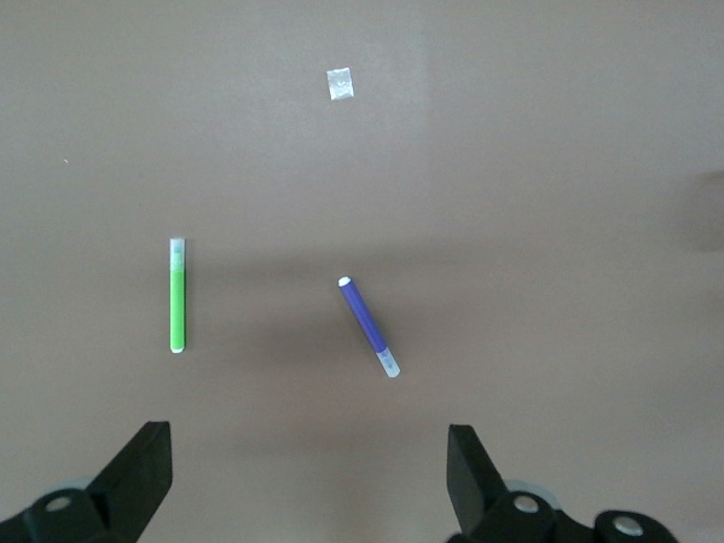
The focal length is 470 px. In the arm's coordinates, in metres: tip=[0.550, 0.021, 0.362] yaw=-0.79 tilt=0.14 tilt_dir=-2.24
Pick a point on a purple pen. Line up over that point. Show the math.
Purple pen: pixel (368, 325)
Where the gripper would land: (326, 240)
Error right in the picture ≈ 0.046 m
Error up in the picture ≈ -0.097 m
Picture right, in the arm's axes = (cos(yaw), sin(yaw)) = (cos(-0.79), sin(-0.79)) = (0.704, -0.710)
Picture up, in the arm's axes = (-sin(yaw), cos(yaw)) = (0.710, 0.704)
Move = error right × picture right + error up × picture up = 0.046 × (0.704, -0.710) + (-0.097) × (0.710, 0.704) = (-0.036, -0.101) m
New position = tip + move = (0.550, 0.021) + (-0.036, -0.101) = (0.514, -0.080) m
Length of the move = √((-0.036)² + (-0.101)²) = 0.107 m
Lined up before the move (within 0.02 m)? 0.107 ≥ 0.02, so no
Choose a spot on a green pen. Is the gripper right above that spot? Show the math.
Green pen: pixel (177, 295)
Where the gripper would land: (326, 240)
Error right in the picture ≈ -0.167 m
Error up in the picture ≈ -0.056 m
Picture right, in the arm's axes = (cos(yaw), sin(yaw)) = (cos(-0.79), sin(-0.79)) = (0.704, -0.710)
Picture up, in the arm's axes = (-sin(yaw), cos(yaw)) = (0.710, 0.704)
Move = error right × picture right + error up × picture up = -0.167 × (0.704, -0.710) + (-0.056) × (0.710, 0.704) = (-0.157, 0.079) m
New position = tip + move = (0.550, 0.021) + (-0.157, 0.079) = (0.393, 0.100) m
Length of the move = √((-0.157)² + 0.079²) = 0.176 m
Lined up (within 0.02 m)? 0.176 ≥ 0.02, so no
